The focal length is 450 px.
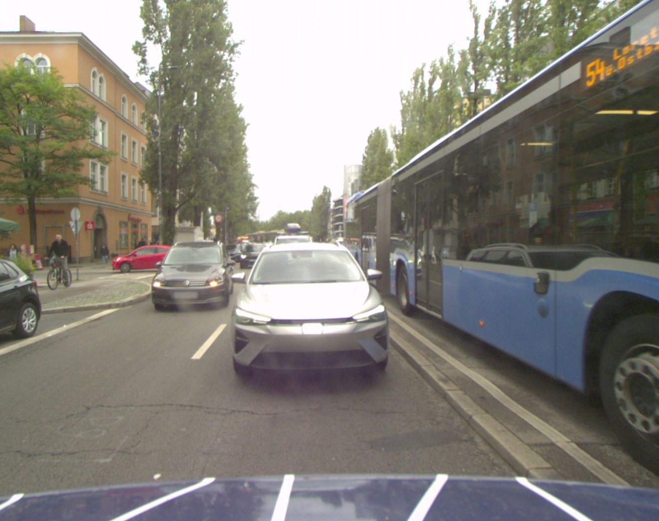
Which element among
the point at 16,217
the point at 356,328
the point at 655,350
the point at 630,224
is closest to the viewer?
the point at 655,350

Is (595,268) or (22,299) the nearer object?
(595,268)

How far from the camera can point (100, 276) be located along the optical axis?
2139 cm

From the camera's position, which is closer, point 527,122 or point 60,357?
point 527,122

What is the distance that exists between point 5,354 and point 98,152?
2639 cm

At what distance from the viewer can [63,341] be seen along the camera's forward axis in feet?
25.4

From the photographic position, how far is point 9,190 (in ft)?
91.3

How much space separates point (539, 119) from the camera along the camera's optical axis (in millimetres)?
3802

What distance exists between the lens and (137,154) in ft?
144

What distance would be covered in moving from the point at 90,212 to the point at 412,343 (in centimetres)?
3319

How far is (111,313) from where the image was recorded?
10.7m

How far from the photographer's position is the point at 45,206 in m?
31.5

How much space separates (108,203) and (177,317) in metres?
30.4

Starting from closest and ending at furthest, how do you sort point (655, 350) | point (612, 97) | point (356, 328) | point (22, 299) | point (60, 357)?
1. point (655, 350)
2. point (612, 97)
3. point (356, 328)
4. point (60, 357)
5. point (22, 299)

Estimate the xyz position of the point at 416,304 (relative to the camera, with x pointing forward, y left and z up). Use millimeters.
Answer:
(7758, -1392, -723)

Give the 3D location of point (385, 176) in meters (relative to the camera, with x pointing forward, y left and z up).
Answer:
(80.28, -9.24, 14.81)

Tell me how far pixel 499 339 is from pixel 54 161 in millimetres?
35640

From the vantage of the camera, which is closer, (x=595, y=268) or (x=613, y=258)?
(x=613, y=258)

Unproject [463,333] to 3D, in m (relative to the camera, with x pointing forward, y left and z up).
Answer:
(5.39, -1.50, -0.83)

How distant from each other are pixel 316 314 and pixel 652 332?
2.85m

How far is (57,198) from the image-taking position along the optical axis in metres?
28.1

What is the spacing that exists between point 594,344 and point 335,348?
2127mm

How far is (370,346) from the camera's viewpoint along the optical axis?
4607 millimetres
